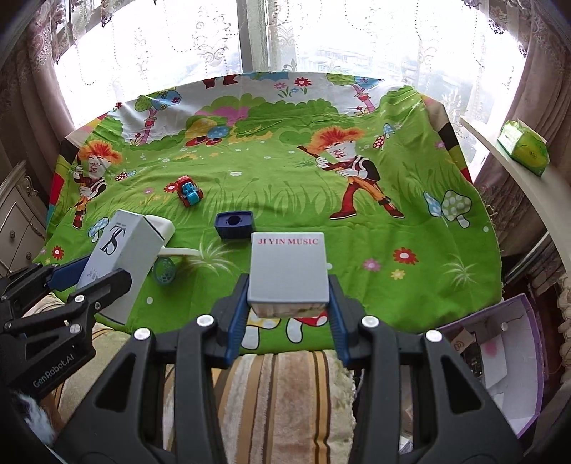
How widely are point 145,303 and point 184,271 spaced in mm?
71

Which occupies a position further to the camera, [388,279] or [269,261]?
[388,279]

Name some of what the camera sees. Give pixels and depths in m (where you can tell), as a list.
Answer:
- white shelf (507,168)
- green tissue pack (525,148)
- small teal mesh ball (165,271)
- tall box (121,250): 0.122 m
- dark blue cap (235,224): 0.286 m
- dresser (14,228)

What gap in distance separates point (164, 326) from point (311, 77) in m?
0.64

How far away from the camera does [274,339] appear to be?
20.0cm

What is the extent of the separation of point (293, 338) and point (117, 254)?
0.579ft

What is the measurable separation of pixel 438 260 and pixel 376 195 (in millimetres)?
147

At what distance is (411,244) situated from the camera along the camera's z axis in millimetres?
267

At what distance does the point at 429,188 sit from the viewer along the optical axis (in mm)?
312

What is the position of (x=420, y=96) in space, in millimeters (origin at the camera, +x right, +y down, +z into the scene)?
(274, -262, 342)

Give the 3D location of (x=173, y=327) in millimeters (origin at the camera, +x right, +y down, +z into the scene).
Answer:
(-131, 120, 203)

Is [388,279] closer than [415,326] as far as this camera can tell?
No

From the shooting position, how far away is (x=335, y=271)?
250 mm

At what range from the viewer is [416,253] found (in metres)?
0.26

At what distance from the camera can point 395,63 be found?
0.46 metres

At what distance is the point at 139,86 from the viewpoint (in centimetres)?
50.1

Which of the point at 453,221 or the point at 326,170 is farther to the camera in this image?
the point at 326,170

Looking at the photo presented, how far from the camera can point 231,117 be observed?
0.50 meters
